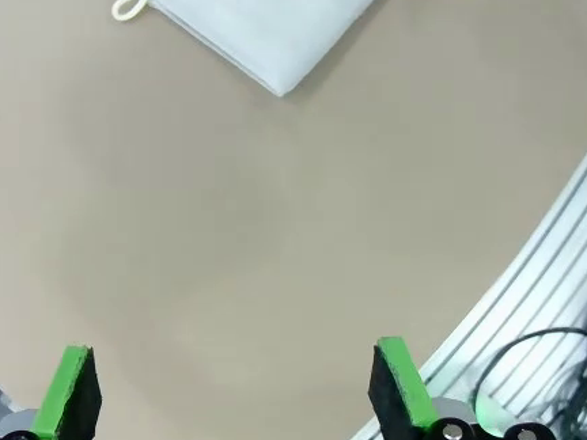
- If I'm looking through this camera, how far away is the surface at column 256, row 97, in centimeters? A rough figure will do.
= 42
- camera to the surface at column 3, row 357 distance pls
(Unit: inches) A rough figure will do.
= 18
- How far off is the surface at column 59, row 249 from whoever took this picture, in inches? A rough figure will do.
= 18
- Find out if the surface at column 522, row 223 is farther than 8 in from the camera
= Yep
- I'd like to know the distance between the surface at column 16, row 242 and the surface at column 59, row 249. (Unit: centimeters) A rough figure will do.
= 5
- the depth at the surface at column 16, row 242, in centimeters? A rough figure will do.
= 45
